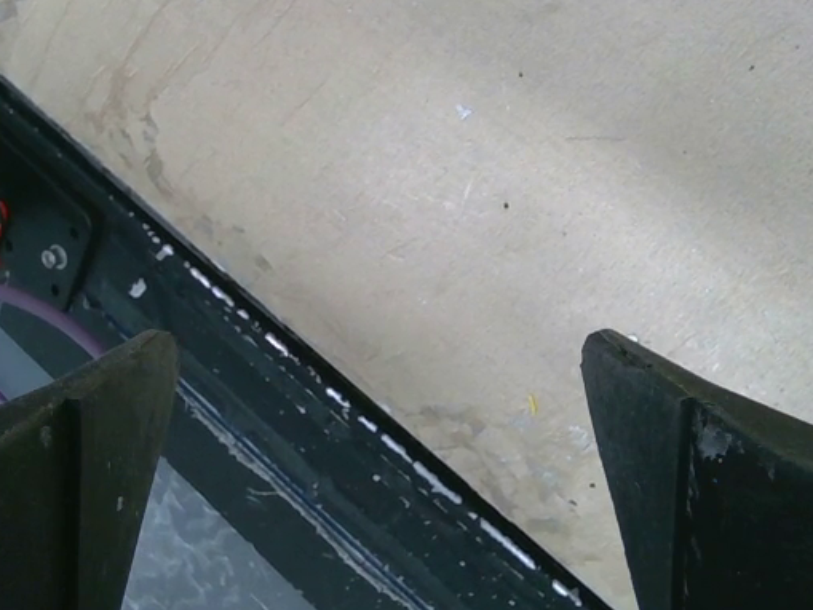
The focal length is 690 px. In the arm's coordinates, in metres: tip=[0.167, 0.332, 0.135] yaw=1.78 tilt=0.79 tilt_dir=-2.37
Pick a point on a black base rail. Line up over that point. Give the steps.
Black base rail: at (222, 342)
Spot straight below the gripper: (539, 242)
Error right in the picture ≈ -0.154 m
Error up in the picture ≈ -0.063 m
Picture right, in the arm's axes = (cos(yaw), sin(yaw)) = (cos(1.78), sin(1.78)) = (-0.208, 0.978)
Picture up, in the arm's axes = (-sin(yaw), cos(yaw)) = (-0.978, -0.208)
Move = error right × picture right + error up × picture up = -0.154 × (-0.208, 0.978) + (-0.063) × (-0.978, -0.208) = (0.094, -0.138) m
Goal = tip + move = (0.167, 0.332) + (0.094, -0.138) = (0.261, 0.194) m
Distance to move = √(0.094² + (-0.138)²) = 0.167 m
Lined up before the move (within 0.02 m)? 0.167 ≥ 0.02, so no
